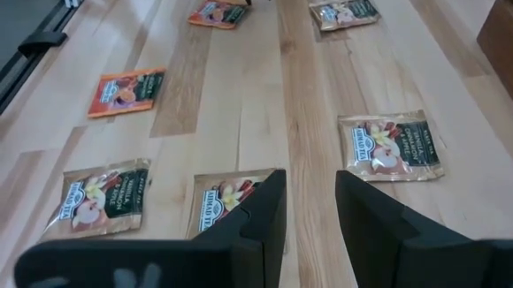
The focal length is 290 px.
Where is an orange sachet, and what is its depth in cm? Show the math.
Location: (126, 89)
Edges: (94, 96), (158, 88)
Size in the image = √((158 - 94)² + (96 - 88)²) = 64 px
Physical size ≈ 7.3 cm
Depth = focal length × physical size / size in the image = 290 × 7.3 / 64 = 33.1 cm
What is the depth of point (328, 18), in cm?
35.9
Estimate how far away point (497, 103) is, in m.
0.258
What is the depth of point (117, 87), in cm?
32.1
